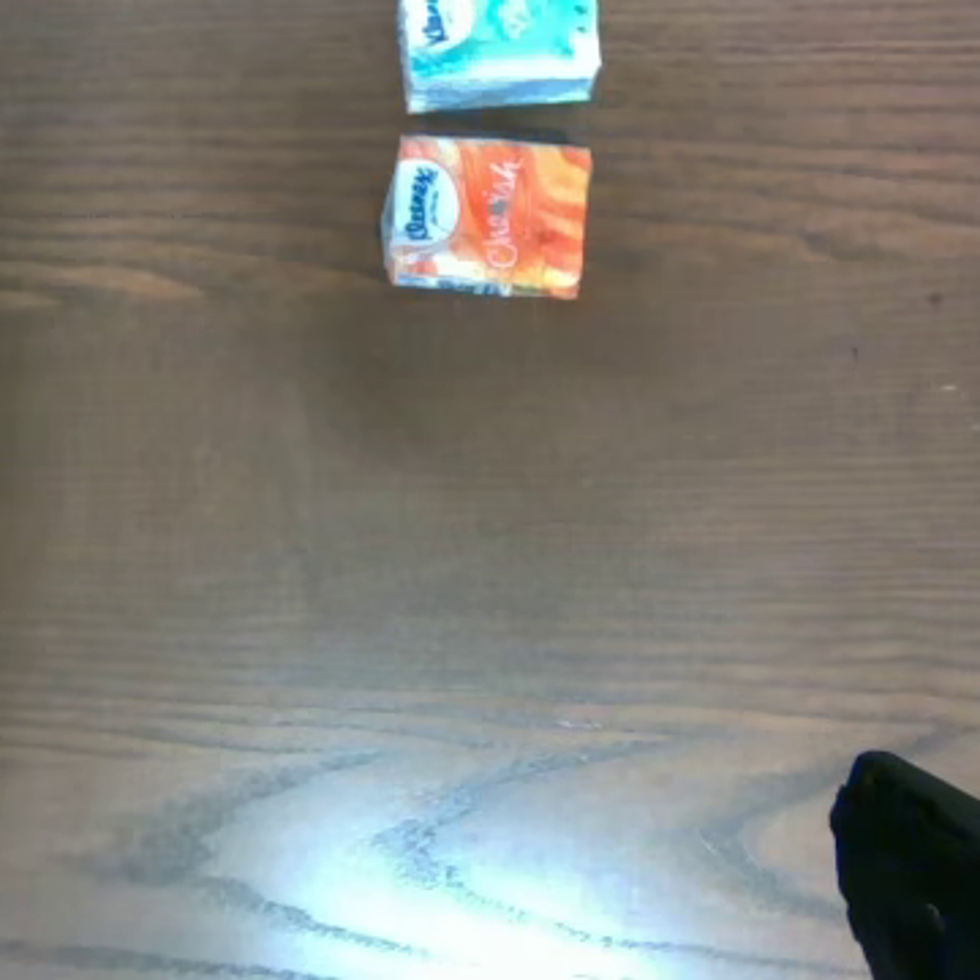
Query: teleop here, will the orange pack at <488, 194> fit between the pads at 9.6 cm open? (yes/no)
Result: Yes.
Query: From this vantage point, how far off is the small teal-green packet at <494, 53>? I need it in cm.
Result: 33.3
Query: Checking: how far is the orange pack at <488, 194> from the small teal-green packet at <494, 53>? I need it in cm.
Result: 5.6
